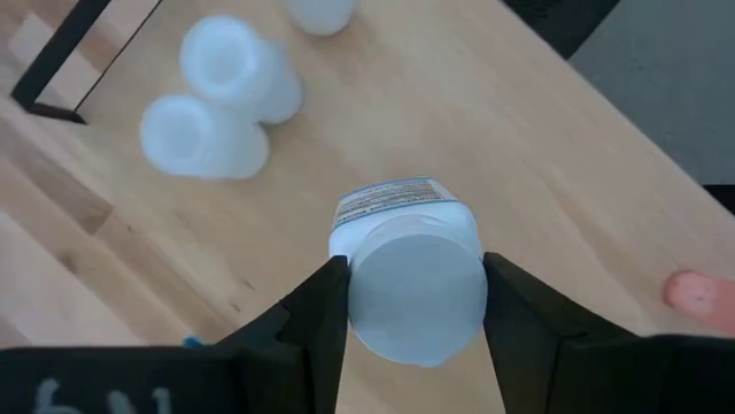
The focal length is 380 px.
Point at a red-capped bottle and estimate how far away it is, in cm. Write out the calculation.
Location: (695, 292)
Edges: (697, 320), (706, 275)
Span in pixels = √((706 − 697)² + (320 − 275)²) = 46 px
Actual span ≈ 2.2 cm
Depth = focal length × actual span / span in pixels = 380 × 2.2 / 46 = 18.2 cm
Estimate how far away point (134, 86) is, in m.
0.21
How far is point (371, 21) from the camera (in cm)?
19.3
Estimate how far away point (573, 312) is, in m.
0.07
